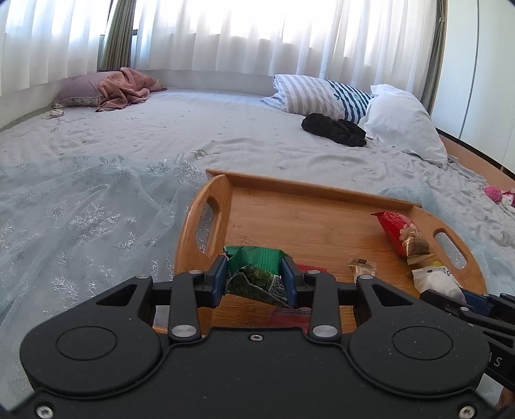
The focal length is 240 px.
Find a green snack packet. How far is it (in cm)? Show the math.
Pixel: (253, 267)
Endpoints: (255, 246), (257, 300)
Span in pixels = sqrt((257 - 255)^2 + (300 - 246)^2) = 54 px
Physical span: about 3.4 cm
Depth = focal length * physical span / span in pixels = 240 * 3.4 / 54 = 15.1 cm
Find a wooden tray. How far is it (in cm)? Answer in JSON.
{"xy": [322, 226], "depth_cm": 28.9}
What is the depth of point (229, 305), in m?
0.175
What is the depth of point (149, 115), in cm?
69.3
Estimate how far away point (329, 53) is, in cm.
133.5
